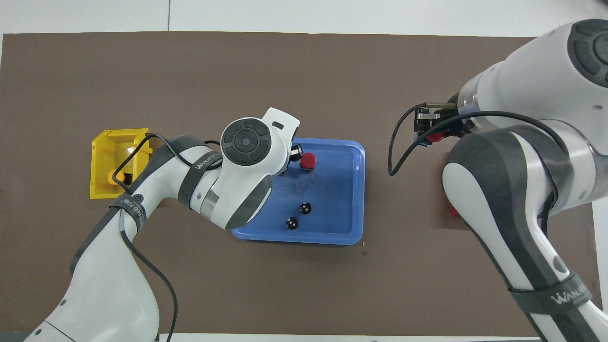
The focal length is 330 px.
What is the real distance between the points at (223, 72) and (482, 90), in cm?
68.2
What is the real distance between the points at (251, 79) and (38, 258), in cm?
71.7
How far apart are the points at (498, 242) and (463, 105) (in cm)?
19.5
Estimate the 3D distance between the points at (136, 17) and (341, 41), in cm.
57.5
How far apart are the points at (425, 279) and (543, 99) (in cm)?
61.6
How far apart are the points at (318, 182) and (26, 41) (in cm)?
89.9
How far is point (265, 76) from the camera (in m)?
0.886
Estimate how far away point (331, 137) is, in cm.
86.9
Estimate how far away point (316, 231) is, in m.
0.836
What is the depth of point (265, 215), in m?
0.844
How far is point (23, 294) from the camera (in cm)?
81.5
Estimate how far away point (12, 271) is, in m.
0.833
